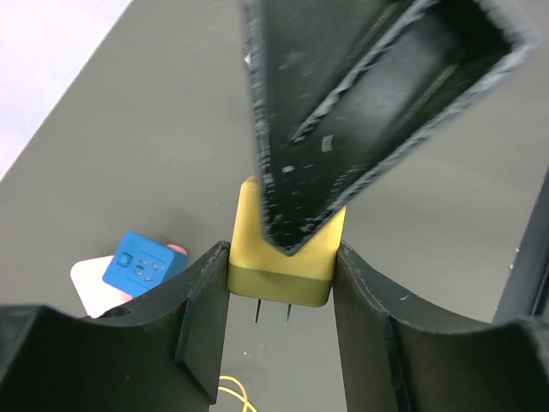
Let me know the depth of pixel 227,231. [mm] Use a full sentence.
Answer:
Looking through the camera, pixel 227,231 is about 440 mm away.
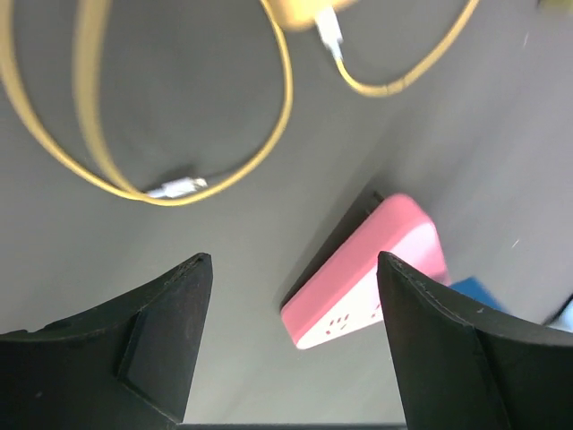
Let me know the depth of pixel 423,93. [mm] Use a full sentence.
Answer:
Looking through the camera, pixel 423,93 is about 229 mm away.
